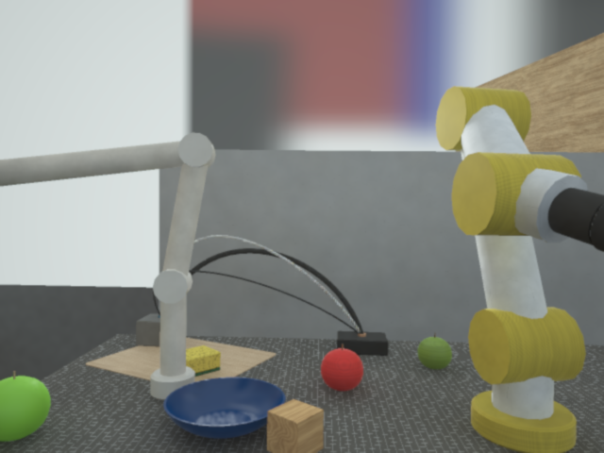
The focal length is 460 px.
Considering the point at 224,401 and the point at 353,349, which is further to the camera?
the point at 353,349

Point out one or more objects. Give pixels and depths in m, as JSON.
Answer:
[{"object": "cube", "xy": [294, 428], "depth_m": 0.550}, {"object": "bowl", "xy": [223, 406], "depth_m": 0.697}]

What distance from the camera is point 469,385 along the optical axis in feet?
2.66

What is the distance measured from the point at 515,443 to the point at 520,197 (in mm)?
318

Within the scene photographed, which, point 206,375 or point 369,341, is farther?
point 369,341

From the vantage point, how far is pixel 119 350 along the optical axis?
98.7cm

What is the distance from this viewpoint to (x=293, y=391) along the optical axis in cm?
77.5

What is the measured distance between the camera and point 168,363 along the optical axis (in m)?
0.73

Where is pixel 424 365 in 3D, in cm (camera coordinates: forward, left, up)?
(89.5, -23.8, -27.1)

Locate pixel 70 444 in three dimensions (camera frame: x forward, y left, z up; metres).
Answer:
(0.591, 0.298, -0.280)

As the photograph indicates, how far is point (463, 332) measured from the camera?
1.40 metres

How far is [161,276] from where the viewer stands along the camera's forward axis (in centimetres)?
72.0

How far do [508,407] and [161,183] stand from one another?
44.93 inches

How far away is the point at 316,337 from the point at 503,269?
0.86 m

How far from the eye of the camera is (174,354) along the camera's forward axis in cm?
73.4

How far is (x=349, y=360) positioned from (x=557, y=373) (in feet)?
0.99

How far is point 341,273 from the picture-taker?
1412 millimetres
